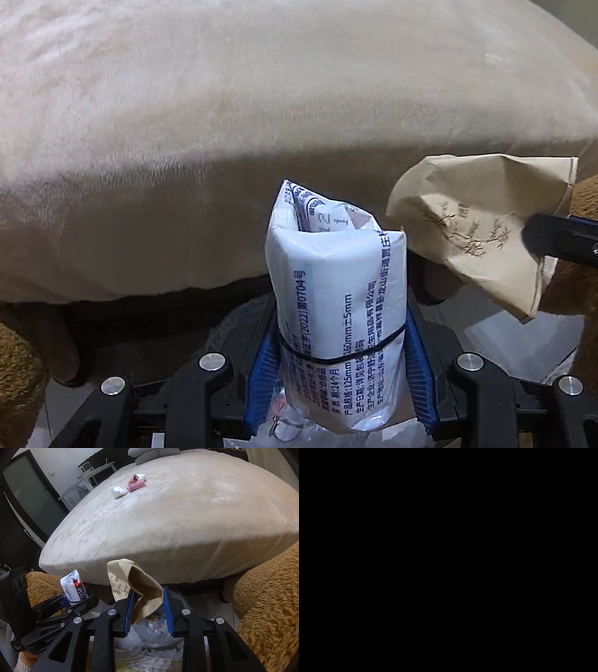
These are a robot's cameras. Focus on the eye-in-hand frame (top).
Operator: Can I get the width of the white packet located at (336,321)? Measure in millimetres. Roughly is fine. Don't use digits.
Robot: thirty-four millimetres
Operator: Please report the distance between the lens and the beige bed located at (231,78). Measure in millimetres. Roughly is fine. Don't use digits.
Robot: one hundred eighty-six millimetres
